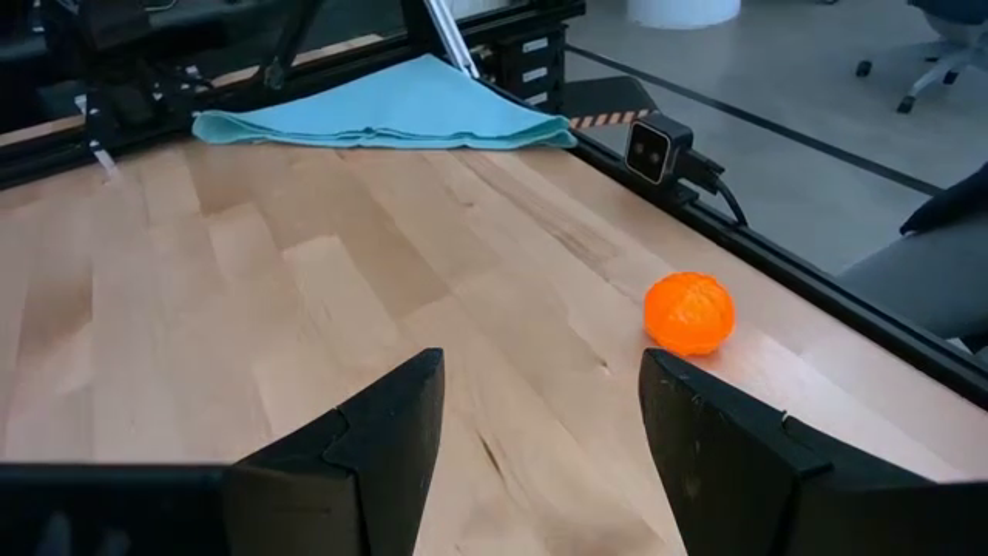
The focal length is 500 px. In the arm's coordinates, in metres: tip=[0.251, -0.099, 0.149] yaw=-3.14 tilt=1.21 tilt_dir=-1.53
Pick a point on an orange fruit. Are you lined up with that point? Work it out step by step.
Orange fruit: at (689, 314)
Where the gripper would land, going straight down: below the image
Offset right in the image ≈ 0.087 m
Offset up in the image ≈ 0.136 m
Image right, in the arm's axes = (cos(yaw), sin(yaw)) = (cos(-3.14), sin(-3.14)) = (-1.000, -0.002)
Image up, in the arm's axes = (-sin(yaw), cos(yaw)) = (0.002, -1.000)
Move = offset right × image right + offset up × image up = 0.087 × (-1.000, -0.002) + 0.136 × (0.002, -1.000) = (-0.087, -0.136) m
New position = tip + move = (0.251, -0.099) + (-0.087, -0.136) = (0.164, -0.235) m
Length of the move = √((-0.087)² + (-0.136)²) = 0.161 m
Lined up (within 0.02 m)? 0.161 ≥ 0.02, so no
